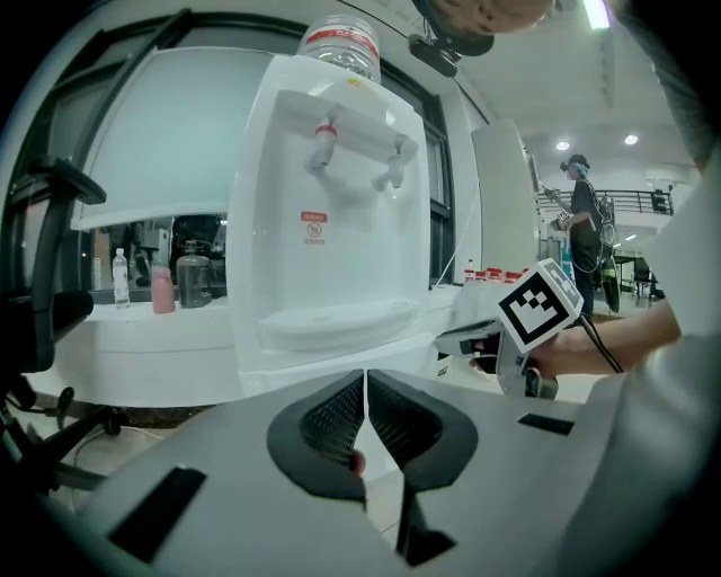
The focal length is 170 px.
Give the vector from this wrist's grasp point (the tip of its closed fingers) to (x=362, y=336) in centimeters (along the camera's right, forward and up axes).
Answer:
(-0.7, 9.8, -0.8)

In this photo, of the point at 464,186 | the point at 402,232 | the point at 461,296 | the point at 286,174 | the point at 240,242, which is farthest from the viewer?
the point at 464,186

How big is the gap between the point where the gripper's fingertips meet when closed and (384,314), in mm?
111

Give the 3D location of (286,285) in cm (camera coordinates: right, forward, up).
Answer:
(-9.0, 19.5, 0.3)

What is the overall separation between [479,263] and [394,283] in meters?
1.257

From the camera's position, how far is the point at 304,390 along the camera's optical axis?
0.078m

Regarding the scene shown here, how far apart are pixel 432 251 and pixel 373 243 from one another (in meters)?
1.449

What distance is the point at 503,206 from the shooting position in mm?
980

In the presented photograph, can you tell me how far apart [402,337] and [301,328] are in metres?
0.162

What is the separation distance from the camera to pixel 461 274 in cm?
130.5

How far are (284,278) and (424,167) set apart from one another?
30.0 cm

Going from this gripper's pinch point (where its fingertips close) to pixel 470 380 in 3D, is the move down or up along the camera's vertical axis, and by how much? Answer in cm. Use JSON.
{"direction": "down", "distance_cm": 36.7}

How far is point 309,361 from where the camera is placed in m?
0.187

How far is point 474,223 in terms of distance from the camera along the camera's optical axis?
117.3 centimetres

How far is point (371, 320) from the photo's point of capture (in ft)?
0.667

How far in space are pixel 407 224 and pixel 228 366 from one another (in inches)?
22.83

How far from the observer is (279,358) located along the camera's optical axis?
0.559 ft

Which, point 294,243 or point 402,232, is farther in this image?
point 402,232

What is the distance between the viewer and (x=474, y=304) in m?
0.854

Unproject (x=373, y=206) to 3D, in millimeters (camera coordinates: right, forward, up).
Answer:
(19, 247, 125)

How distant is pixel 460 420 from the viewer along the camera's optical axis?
0.050 meters

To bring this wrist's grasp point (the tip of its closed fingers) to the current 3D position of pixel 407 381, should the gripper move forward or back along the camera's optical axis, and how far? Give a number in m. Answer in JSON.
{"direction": "back", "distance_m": 0.024}

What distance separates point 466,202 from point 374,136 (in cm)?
140.9

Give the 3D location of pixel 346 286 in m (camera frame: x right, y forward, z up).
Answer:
(-0.021, 0.237, 0.001)

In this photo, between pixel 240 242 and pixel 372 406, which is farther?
pixel 240 242

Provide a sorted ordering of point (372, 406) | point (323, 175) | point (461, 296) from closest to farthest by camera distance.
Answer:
point (372, 406), point (323, 175), point (461, 296)
